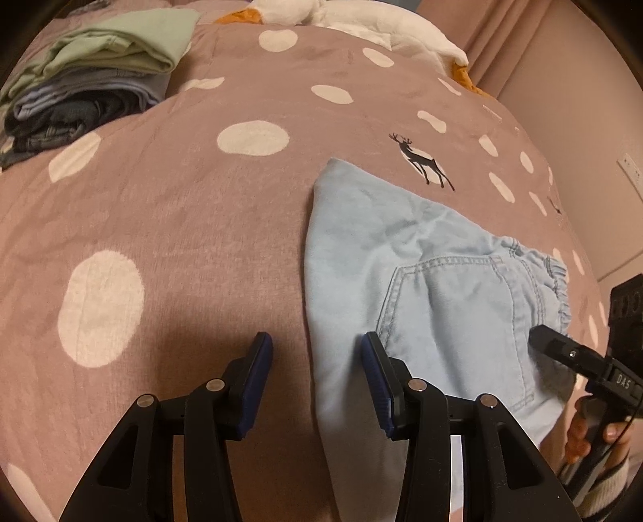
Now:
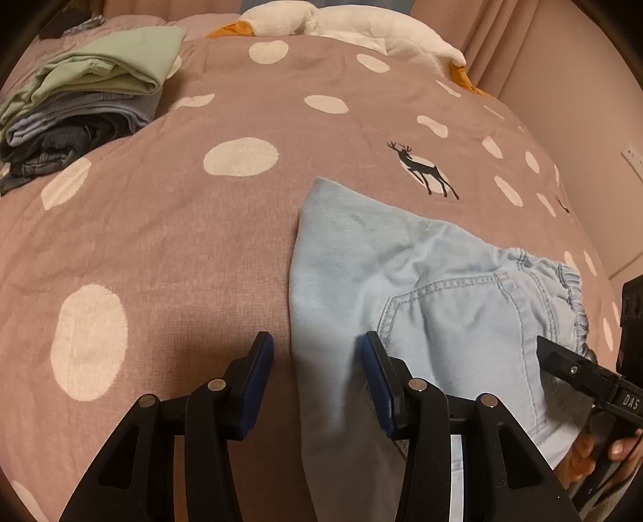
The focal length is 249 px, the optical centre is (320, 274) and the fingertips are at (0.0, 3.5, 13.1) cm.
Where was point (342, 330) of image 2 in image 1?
[351, 293]
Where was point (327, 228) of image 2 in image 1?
[341, 199]
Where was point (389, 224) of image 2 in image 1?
[395, 201]
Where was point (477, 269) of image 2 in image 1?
[475, 251]
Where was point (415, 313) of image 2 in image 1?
[420, 283]
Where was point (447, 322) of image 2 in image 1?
[450, 292]
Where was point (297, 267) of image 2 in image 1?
[313, 234]
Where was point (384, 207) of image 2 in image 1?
[391, 186]
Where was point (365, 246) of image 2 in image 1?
[374, 217]
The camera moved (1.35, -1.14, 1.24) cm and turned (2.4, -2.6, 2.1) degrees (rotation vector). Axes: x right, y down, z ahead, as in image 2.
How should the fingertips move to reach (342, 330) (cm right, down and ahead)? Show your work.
In image 1: (351, 293)
Lens distortion: small
Corrected for the turn = (351, 293) rotated by (-2.4, 2.6, -2.1) degrees = (364, 302)
Disparity in y = 302 - 330 = -28 px
Pixels from centre = 302 - 274 = 28 px
Depth = (focal length * move down - pixels from centre * move ahead) / disparity = (249 * (-1.14) - 28 * 1.24) / (-28) = (-283.86 - 34.72) / (-28) = -318.58 / (-28) = 11.4 cm
Right of the camera = (x - centre x) * depth / focal length = (342 - 320) * 11.4 / 249 = 1.0 cm
Down from the camera = (y - centre y) * depth / focal length = (330 - 274) * 11.4 / 249 = 2.6 cm
Offset = (right, down, depth) - fingertips = (1.0, 2.6, 11.4) - (0.0, 3.5, 13.1) = (1.0, -0.9, -1.7) cm
If I closed now, would that point be between the fingertips? maybe
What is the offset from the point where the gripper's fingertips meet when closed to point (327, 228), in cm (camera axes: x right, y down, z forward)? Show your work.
In image 1: (341, 199)
Lens distortion: small
Corrected for the turn = (341, 199) rotated by (-2.4, 2.6, -2.1) degrees = (350, 209)
Disparity in x = 350 - 327 = 23 px
Pixels from centre = 350 - 320 = 30 px
Depth = (focal length * move right - pixels from centre * move ahead) / disparity = (249 * 1.35 - 30 * 1.24) / 23 = (336.15 - 37.2) / 23 = 298.95 / 23 = 13.0 cm
Right of the camera = (x - centre x) * depth / focal length = (327 - 320) * 13.0 / 249 = 0.4 cm
Down from the camera = (y - centre y) * depth / focal length = (228 - 274) * 13.0 / 249 = -2.4 cm
Offset = (right, down, depth) - fingertips = (0.4, -2.4, 13.0) - (0.0, 3.5, 13.1) = (0.4, -5.9, -0.1) cm
If I closed now, would that point be between the fingertips? no
